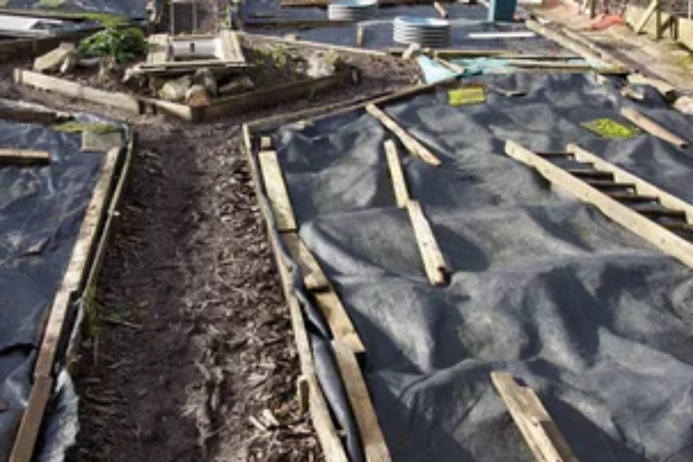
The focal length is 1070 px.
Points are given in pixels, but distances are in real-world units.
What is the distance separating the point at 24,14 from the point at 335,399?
997cm

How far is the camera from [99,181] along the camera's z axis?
697cm

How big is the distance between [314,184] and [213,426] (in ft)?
8.83

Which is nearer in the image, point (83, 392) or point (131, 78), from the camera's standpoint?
point (83, 392)

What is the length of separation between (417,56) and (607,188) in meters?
5.11

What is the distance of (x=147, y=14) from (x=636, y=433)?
34.2ft

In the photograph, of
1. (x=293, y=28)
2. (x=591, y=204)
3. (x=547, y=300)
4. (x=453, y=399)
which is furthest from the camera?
(x=293, y=28)

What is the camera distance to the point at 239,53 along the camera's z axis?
397 inches

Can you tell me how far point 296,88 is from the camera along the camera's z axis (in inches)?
392

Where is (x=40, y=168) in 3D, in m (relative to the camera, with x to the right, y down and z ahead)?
(-2.10, -0.43, 7.25)

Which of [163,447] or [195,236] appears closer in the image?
[163,447]

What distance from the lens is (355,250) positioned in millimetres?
5850

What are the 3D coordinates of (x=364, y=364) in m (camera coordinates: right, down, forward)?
(0.08, 0.57, 4.62)

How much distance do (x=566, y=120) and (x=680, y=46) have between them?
430 centimetres

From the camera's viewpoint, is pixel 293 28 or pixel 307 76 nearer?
pixel 307 76

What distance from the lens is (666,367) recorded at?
4525 mm

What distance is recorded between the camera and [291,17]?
14224 mm

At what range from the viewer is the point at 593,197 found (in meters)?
6.52

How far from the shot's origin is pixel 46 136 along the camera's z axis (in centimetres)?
789

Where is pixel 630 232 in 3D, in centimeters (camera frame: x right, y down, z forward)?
(158, 0, 611)

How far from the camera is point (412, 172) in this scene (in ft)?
23.1

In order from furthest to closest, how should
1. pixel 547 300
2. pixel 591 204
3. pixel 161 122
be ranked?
pixel 161 122
pixel 591 204
pixel 547 300

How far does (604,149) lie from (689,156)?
22.5 inches
